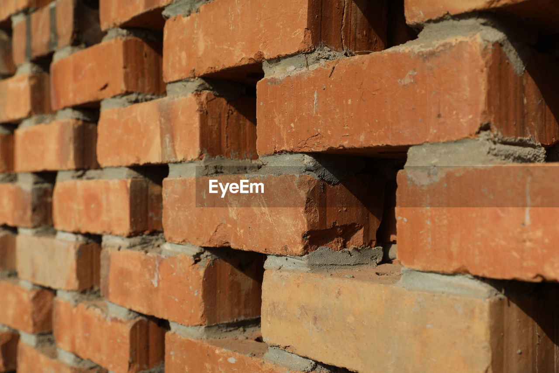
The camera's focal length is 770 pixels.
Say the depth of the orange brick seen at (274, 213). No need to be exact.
About 68 cm
